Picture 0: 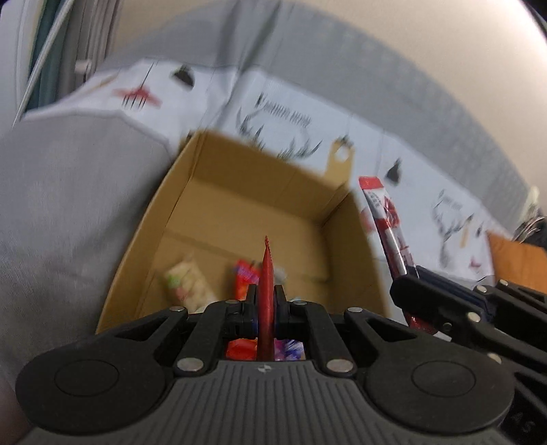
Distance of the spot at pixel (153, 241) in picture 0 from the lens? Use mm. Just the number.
268
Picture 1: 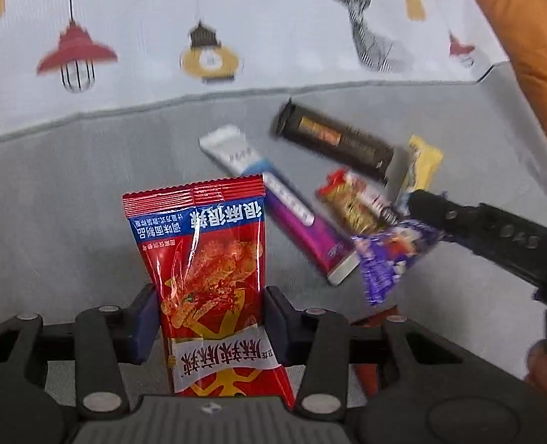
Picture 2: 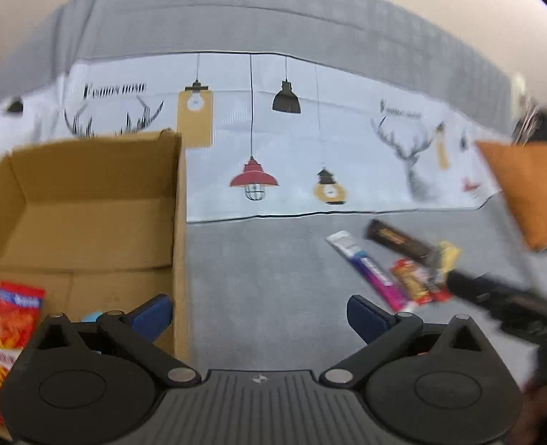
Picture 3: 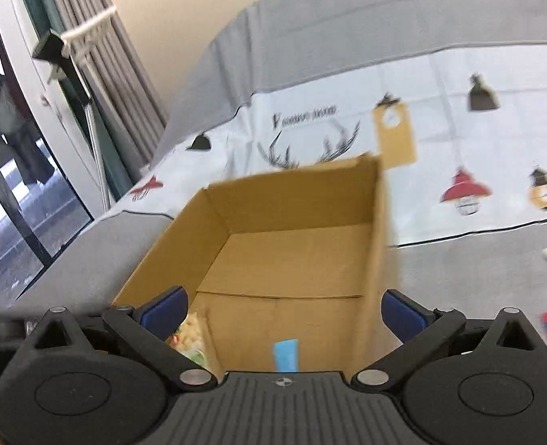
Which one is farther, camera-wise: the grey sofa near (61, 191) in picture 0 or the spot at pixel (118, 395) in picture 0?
grey sofa near (61, 191) in picture 0
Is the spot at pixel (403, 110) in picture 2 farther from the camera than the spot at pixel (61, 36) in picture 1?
Yes
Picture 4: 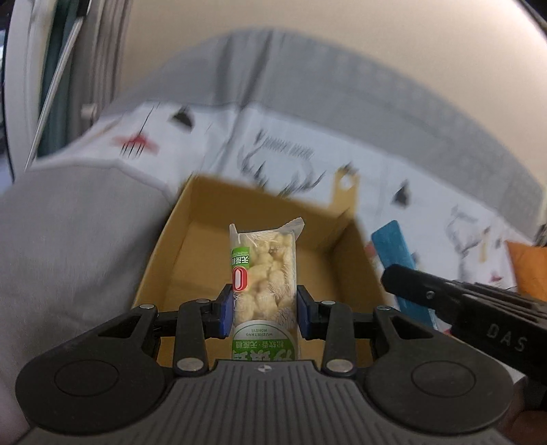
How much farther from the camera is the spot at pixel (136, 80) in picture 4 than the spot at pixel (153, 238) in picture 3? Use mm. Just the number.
287
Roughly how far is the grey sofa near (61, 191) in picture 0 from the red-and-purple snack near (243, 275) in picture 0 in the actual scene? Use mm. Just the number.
225
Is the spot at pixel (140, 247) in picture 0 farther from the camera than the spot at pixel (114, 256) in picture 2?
No
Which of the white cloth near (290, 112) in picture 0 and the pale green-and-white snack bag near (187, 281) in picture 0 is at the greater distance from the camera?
white cloth
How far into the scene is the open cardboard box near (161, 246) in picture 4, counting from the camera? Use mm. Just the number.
265
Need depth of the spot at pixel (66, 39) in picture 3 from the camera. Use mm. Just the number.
531
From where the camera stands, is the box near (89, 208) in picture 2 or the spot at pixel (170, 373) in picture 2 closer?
spot at pixel (170, 373) in picture 2
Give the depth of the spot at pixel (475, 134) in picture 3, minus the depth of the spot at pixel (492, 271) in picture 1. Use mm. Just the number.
54
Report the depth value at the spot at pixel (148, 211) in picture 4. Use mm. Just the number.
280
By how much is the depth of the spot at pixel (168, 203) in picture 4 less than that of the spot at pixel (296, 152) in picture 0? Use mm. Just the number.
189
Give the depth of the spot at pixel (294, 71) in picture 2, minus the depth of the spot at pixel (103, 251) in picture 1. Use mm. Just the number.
227
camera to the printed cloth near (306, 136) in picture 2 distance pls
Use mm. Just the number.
469
